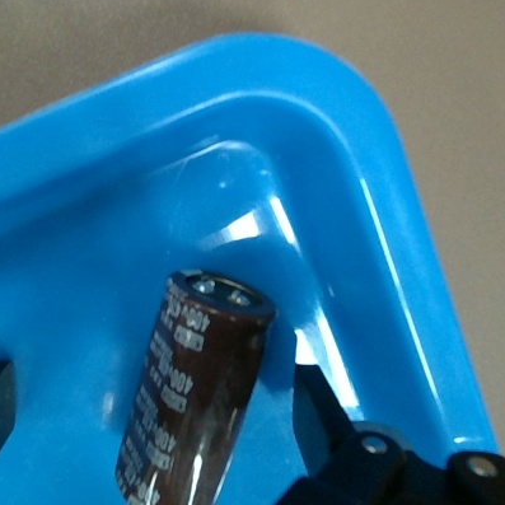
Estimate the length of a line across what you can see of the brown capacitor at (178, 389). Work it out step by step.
Actual span ≈ 2.9 cm
Edges: (140, 379), (245, 409)
Span in the image = √((245 - 140)² + (409 - 379)²) = 109 px
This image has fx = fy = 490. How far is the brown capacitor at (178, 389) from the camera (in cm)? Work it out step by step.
Distance from the camera = focal length · actual span / span in the image = 490 · 2.9 / 109 = 13.0 cm
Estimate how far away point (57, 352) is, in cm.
14.4
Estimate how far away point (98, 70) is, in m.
0.131
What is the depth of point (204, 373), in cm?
11.8
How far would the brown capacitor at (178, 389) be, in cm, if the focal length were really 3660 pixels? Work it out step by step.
Distance from the camera = focal length · actual span / span in the image = 3660 · 2.9 / 109 = 97.4 cm
